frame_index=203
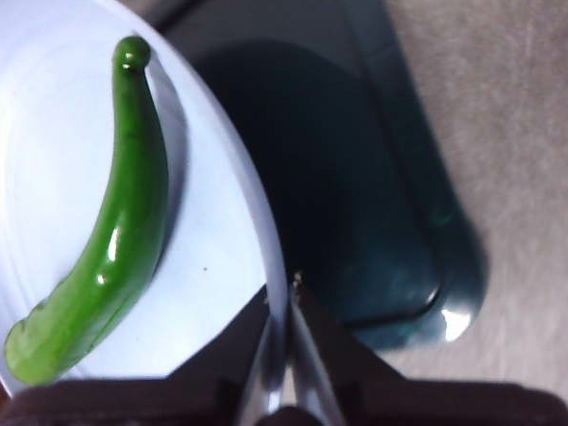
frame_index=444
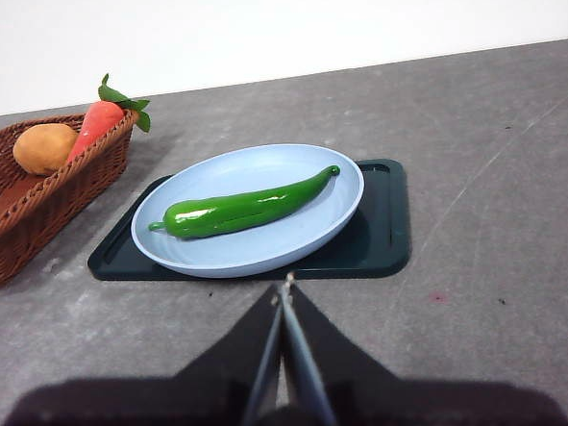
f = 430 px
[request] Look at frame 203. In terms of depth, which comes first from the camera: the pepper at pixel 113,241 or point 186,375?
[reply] Point 186,375
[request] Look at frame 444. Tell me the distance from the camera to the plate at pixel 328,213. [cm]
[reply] 36.8 cm
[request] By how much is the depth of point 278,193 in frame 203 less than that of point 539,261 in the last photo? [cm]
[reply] 11.4 cm
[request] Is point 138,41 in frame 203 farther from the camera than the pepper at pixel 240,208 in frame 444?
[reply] Nope
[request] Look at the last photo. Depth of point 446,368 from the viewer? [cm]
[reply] 23.7 cm
